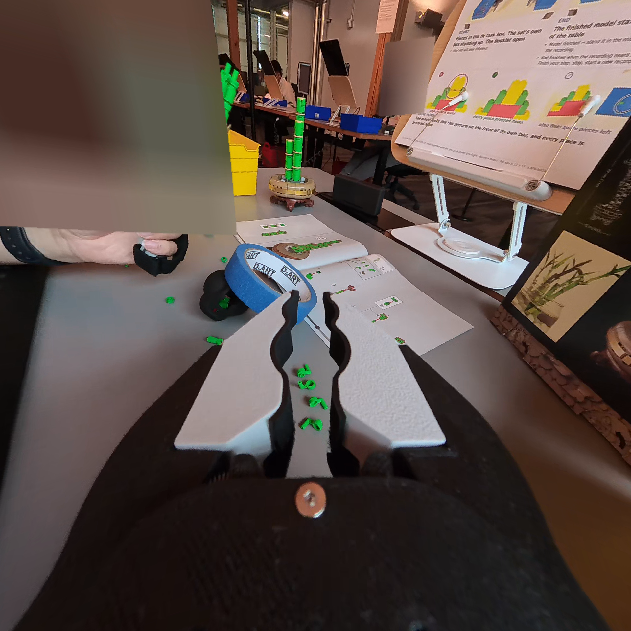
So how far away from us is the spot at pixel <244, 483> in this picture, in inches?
About 2.1 in
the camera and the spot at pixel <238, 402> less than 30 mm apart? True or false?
False
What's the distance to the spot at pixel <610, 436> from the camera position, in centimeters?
About 21.0 cm
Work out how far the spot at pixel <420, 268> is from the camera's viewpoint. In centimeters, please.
About 41.6 cm
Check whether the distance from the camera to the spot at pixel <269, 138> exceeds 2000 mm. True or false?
True
